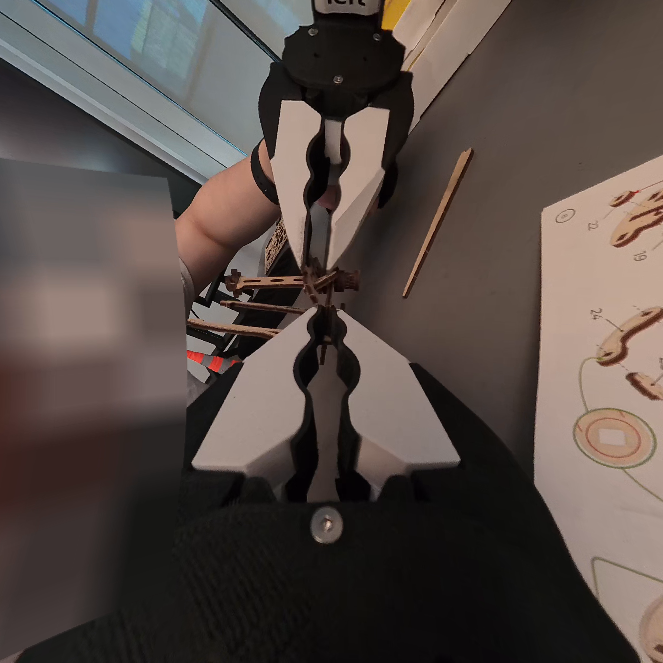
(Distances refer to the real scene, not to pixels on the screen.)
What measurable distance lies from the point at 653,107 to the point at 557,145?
3.1 centimetres

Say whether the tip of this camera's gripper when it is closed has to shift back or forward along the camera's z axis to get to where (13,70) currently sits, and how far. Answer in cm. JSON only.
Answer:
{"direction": "forward", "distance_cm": 83.8}

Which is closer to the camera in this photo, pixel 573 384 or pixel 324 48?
pixel 573 384

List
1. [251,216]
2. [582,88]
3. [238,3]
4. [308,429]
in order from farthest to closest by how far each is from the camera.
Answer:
[238,3]
[251,216]
[582,88]
[308,429]

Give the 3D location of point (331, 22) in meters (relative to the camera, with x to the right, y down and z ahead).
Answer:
(0.000, -0.192, 0.173)

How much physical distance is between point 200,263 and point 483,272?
0.380 m

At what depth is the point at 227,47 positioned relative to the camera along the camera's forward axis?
2.096m

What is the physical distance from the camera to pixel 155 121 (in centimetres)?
224.0

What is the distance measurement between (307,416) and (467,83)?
0.284 m

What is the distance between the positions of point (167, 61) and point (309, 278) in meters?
3.109

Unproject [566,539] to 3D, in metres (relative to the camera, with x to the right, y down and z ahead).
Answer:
(0.059, 0.052, 0.070)

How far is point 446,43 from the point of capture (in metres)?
0.226

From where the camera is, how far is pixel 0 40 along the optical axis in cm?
168.4

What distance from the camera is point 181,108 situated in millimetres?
2270

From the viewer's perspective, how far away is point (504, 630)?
0.039 meters

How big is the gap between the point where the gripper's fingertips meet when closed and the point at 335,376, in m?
0.072

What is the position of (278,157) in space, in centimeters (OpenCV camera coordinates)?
(-3.0, -9.8, 15.6)

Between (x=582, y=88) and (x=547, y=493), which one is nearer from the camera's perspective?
(x=547, y=493)

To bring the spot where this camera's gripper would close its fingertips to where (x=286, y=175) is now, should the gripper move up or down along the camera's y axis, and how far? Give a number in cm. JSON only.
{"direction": "up", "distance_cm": 7.3}

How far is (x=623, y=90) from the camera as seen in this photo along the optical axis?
0.115m

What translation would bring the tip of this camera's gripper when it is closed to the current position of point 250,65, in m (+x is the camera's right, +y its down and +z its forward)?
(-0.628, -2.057, 2.008)

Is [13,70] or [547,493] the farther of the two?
[13,70]

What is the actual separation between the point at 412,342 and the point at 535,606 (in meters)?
0.122

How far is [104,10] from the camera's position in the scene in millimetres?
1940

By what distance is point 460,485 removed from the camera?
0.060 metres

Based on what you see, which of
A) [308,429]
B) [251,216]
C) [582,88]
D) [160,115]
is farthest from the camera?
[160,115]

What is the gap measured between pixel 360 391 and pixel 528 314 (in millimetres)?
79
